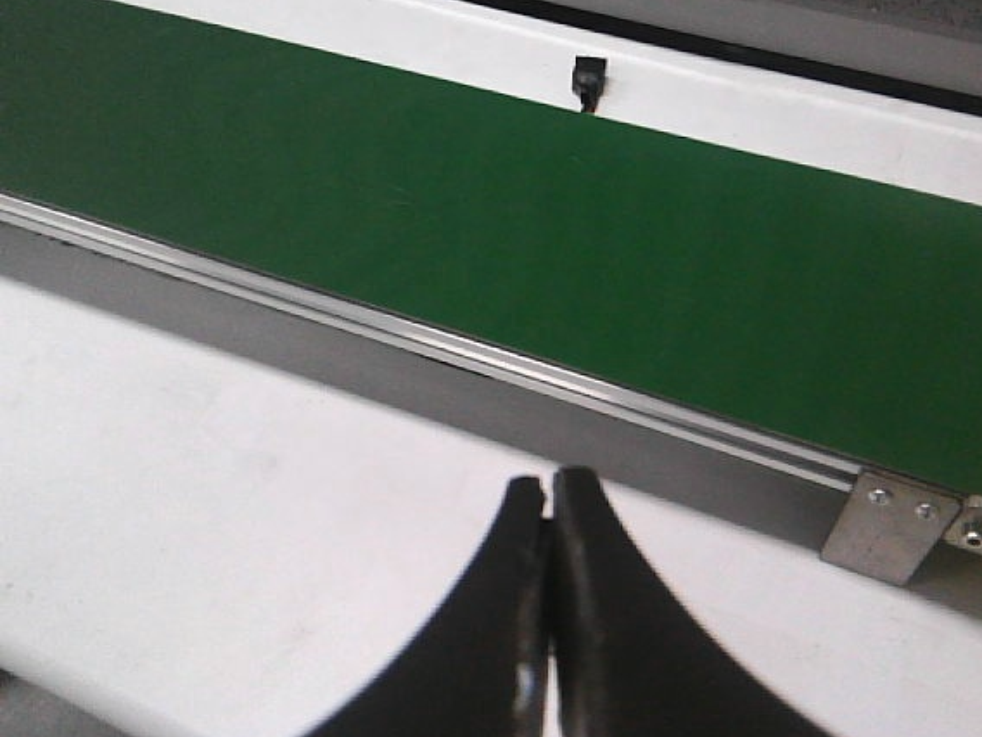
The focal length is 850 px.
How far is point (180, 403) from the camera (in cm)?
39.5
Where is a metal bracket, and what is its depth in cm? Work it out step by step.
Location: (892, 518)
Edge pixels: (846, 505), (931, 548)
Size in pixels = sqrt((931 - 846)^2 + (548 - 505)^2) = 95 px
Physical size: about 3.4 cm
Distance from the camera = focal length * physical size / size in pixels = 850 * 3.4 / 95 = 30.4 cm
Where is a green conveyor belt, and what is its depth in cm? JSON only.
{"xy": [917, 334], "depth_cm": 33.0}
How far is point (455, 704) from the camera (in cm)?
6.5
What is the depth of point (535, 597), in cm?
8.5
